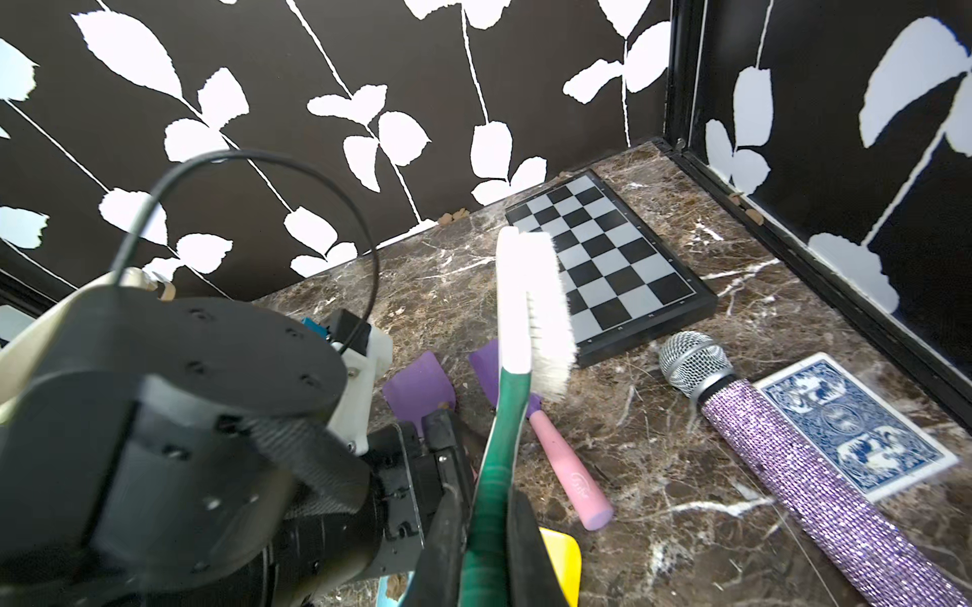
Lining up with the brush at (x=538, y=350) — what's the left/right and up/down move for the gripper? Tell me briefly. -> Approximately 2.0cm to the right and 2.0cm up.
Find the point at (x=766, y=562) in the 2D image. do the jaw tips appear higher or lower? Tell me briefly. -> In the 2D image, the jaw tips appear higher than the point at (x=766, y=562).
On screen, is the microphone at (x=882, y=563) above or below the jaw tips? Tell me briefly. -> The microphone at (x=882, y=563) appears below the jaw tips in the 2D image.
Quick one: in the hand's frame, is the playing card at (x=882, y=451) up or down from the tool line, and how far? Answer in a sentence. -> Move the gripper 9.5cm down.
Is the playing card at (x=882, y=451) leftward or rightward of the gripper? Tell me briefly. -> Should be right.
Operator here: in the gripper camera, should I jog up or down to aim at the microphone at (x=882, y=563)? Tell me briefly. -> Down in the wrist-cam view.
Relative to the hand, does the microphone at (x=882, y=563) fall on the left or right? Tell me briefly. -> Right for the microphone at (x=882, y=563).
